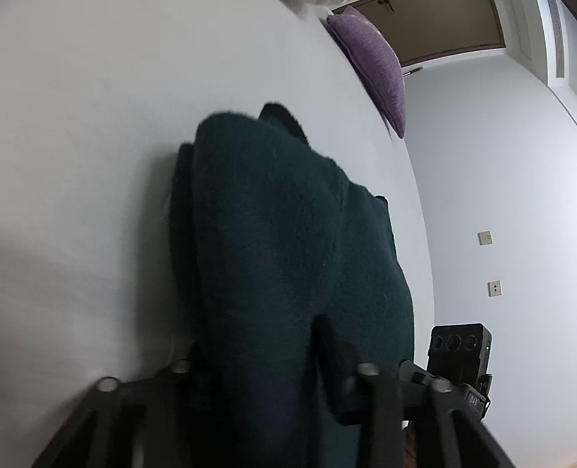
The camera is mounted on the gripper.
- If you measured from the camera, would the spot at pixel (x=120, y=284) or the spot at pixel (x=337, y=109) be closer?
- the spot at pixel (x=120, y=284)
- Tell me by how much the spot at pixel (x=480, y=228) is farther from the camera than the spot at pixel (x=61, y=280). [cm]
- 127.2 cm
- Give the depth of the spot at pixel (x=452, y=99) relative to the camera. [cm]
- 177.1 cm
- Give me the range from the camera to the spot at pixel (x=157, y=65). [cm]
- 10.1 cm
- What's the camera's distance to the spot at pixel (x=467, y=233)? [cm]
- 138.1 cm
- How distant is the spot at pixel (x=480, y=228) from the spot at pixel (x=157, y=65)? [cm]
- 180.5 cm
